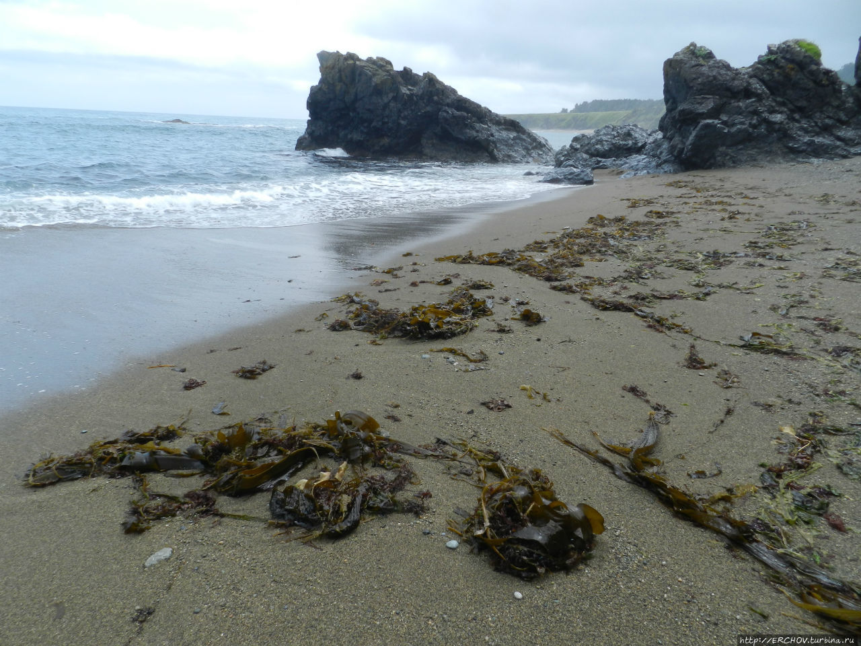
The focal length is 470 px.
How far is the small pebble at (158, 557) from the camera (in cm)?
164.6
